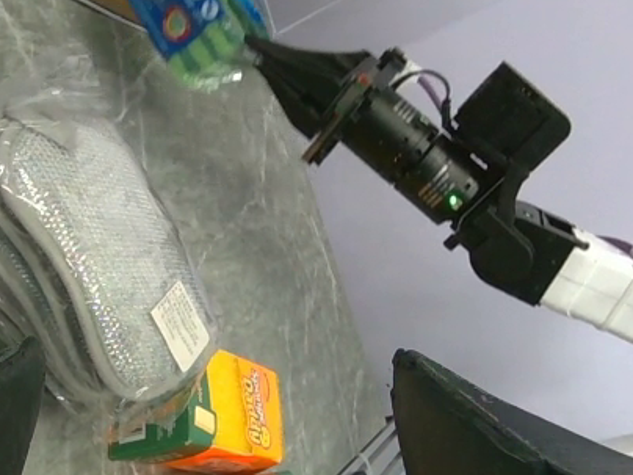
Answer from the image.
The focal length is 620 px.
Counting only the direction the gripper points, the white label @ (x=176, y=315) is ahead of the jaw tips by 4 in.
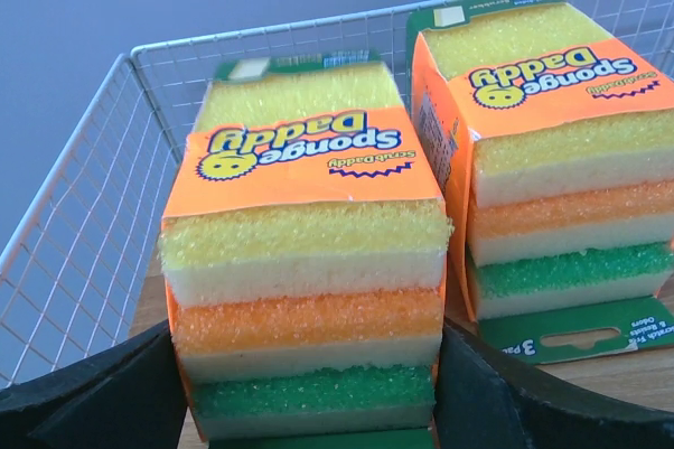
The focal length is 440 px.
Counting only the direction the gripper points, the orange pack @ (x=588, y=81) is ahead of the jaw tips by 3 in.
